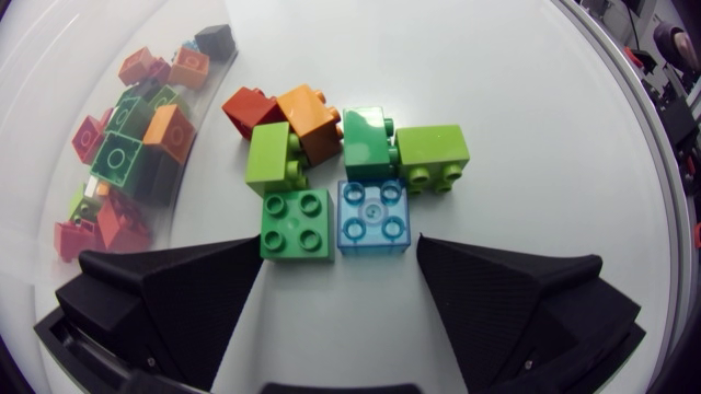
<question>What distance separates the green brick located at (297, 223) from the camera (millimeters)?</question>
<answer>107 millimeters</answer>
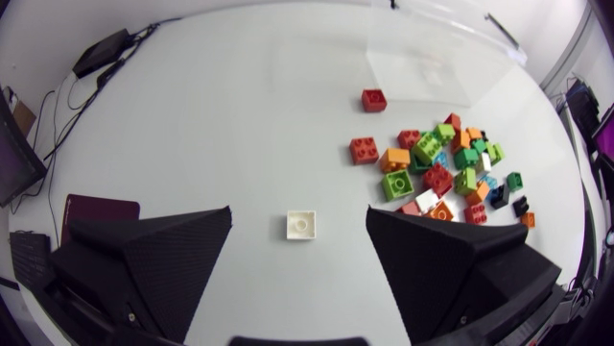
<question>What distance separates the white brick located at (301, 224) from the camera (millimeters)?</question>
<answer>250 millimeters</answer>
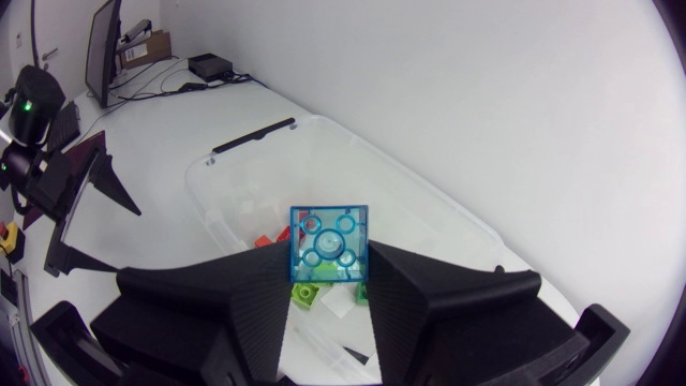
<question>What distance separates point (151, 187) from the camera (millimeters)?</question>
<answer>390 millimeters</answer>
